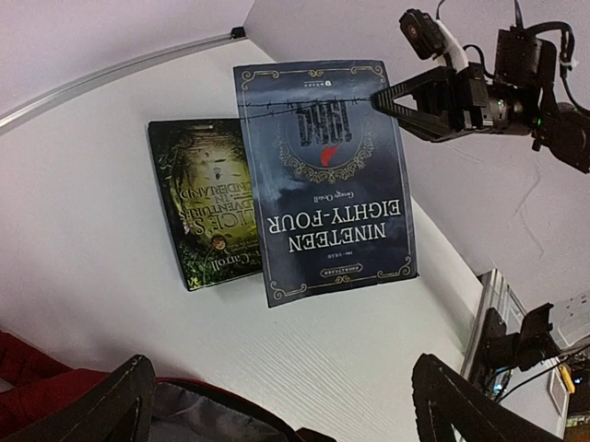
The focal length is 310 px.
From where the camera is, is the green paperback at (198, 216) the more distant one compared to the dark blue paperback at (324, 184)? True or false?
true
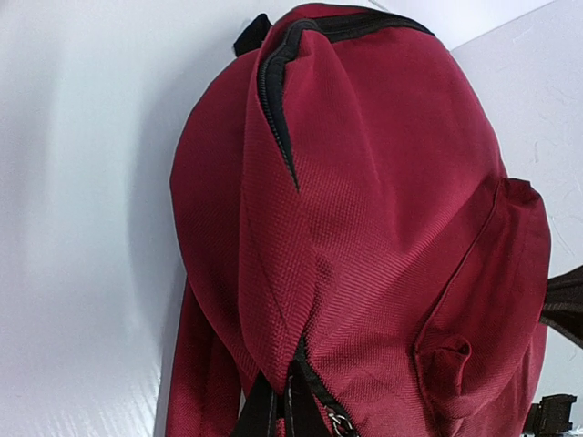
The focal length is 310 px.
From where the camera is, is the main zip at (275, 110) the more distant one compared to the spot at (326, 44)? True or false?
false
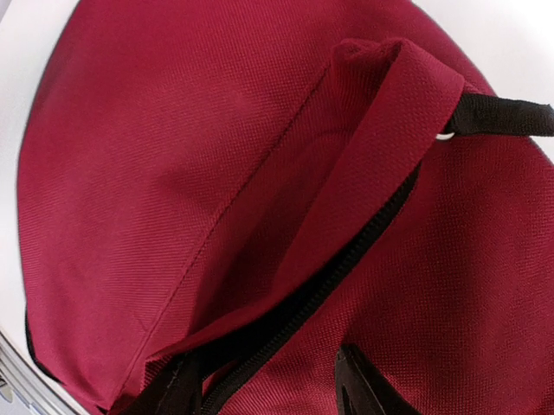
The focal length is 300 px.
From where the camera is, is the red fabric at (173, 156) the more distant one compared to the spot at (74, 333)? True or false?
false
